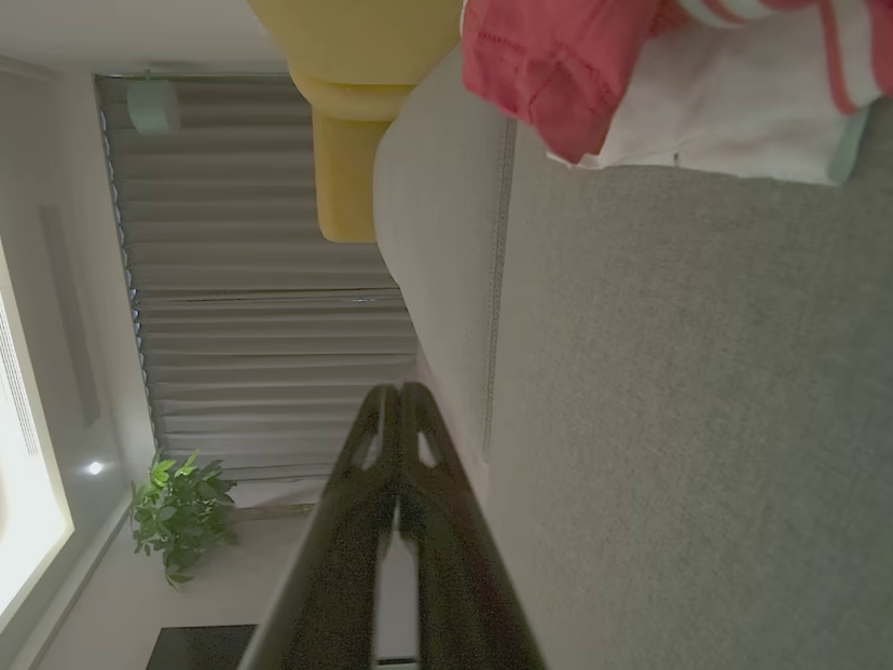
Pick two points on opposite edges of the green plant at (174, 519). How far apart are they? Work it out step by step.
True span ≈ 73.8 cm
Opposite edges: (135, 550), (225, 480)
Apparent span = √((225 - 135)² + (550 - 480)²) = 114 px
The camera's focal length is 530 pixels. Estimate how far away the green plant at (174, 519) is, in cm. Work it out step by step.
Depth = focal length × true span / apparent span = 530 × 73.8 / 114 = 343.1 cm
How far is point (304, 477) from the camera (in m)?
4.35
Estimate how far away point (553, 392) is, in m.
0.28
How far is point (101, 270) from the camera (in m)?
3.60
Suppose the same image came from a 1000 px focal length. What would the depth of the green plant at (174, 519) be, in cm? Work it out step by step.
Depth = focal length × true span / apparent span = 1000 × 73.8 / 114 = 647.4 cm
